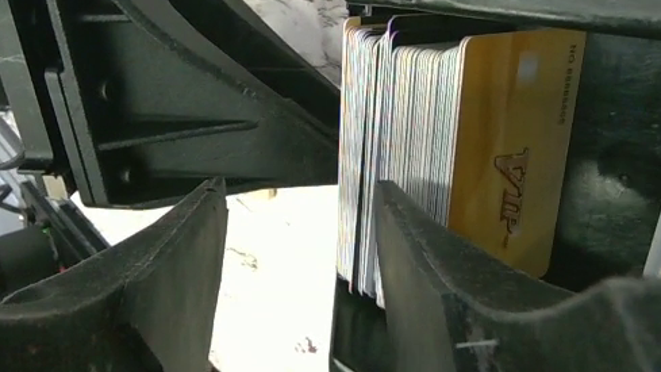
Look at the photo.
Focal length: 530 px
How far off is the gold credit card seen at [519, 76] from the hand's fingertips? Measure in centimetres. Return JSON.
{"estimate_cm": 7}
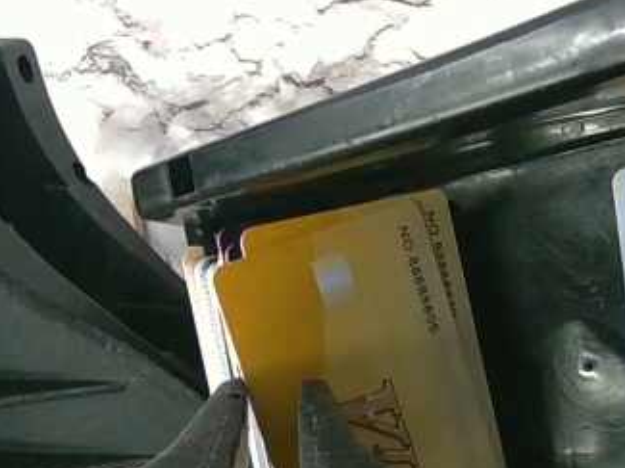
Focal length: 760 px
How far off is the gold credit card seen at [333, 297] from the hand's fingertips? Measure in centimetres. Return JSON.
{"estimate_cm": 2}
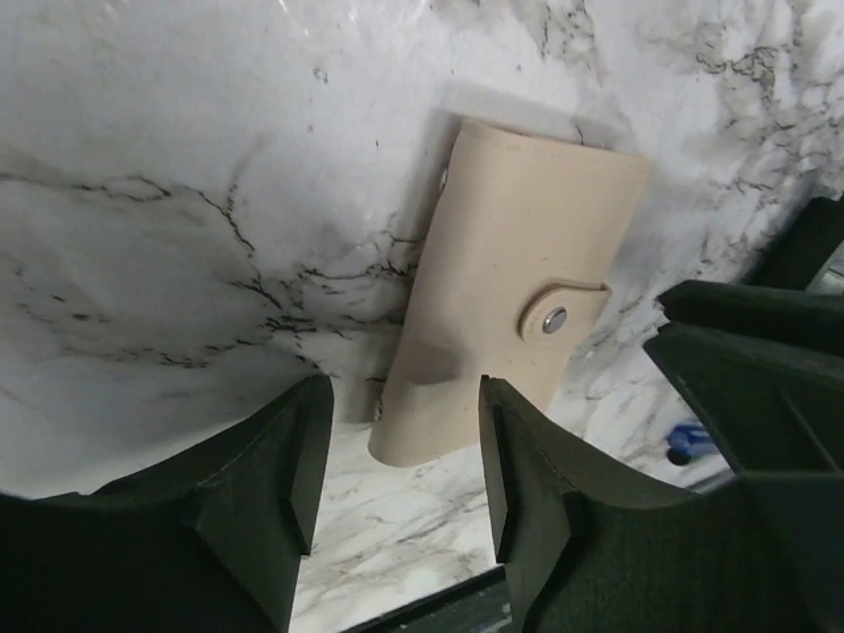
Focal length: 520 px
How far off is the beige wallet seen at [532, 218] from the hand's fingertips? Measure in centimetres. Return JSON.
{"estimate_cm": 6}
